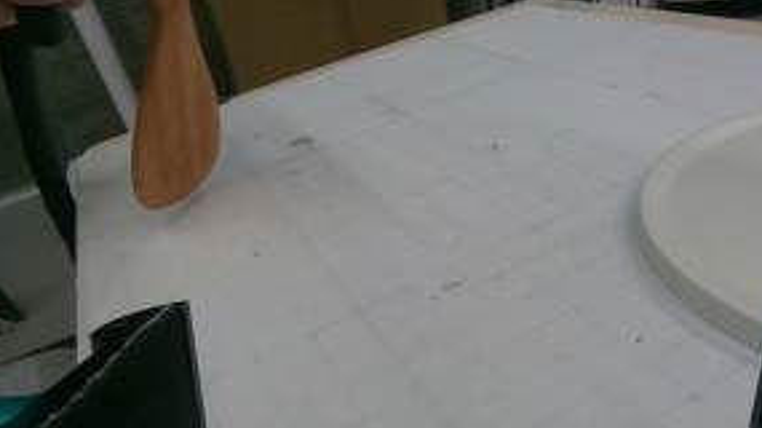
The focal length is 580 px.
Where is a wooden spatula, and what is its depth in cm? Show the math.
Pixel: (175, 140)
Opposite edges: (143, 93), (212, 93)
Apparent size = 212 - 143 = 69 px
Real size ~ 3.8 cm
Distance = focal length * real size / apparent size = 580 * 3.8 / 69 = 31.9 cm
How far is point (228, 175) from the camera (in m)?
0.420
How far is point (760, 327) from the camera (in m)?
0.191
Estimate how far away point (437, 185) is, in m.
0.341
